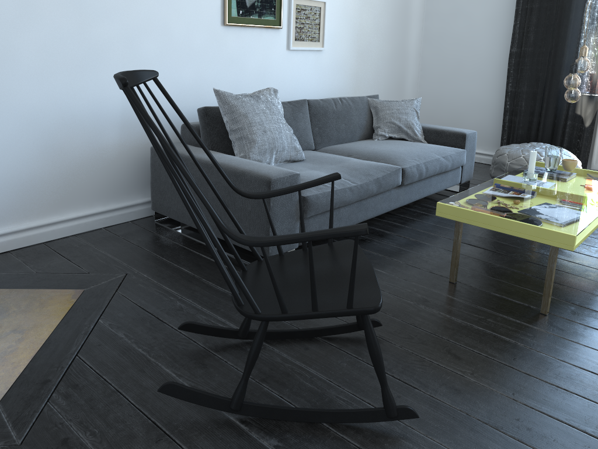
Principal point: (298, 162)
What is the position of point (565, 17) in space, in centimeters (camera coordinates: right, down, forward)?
(230, -125, 445)

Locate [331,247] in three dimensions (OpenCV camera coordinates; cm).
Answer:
(12, 31, 188)

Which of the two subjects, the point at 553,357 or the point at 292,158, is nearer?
the point at 553,357

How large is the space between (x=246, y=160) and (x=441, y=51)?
3371 mm

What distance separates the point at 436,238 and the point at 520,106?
2.29 metres

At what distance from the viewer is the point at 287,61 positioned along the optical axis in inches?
158

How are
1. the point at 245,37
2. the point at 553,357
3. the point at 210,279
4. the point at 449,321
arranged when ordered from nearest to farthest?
the point at 553,357, the point at 449,321, the point at 210,279, the point at 245,37

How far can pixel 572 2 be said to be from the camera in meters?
4.39

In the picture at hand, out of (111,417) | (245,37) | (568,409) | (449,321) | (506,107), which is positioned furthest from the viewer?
(506,107)

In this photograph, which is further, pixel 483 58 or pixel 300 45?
pixel 483 58

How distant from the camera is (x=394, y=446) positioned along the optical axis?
145cm

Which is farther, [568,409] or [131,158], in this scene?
[131,158]

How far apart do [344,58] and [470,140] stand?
51.5 inches

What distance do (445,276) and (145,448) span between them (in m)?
1.65

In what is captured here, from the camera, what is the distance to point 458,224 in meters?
2.43

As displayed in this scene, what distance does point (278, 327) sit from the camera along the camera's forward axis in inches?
80.5

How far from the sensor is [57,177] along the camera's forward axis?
2826mm

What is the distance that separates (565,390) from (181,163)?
147cm

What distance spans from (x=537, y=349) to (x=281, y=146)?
1704 mm

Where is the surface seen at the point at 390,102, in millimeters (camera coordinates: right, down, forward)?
(752, -502, 4232)

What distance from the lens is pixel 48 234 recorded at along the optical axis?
2819mm

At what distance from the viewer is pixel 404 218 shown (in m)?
3.42

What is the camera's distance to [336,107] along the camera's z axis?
3.94m
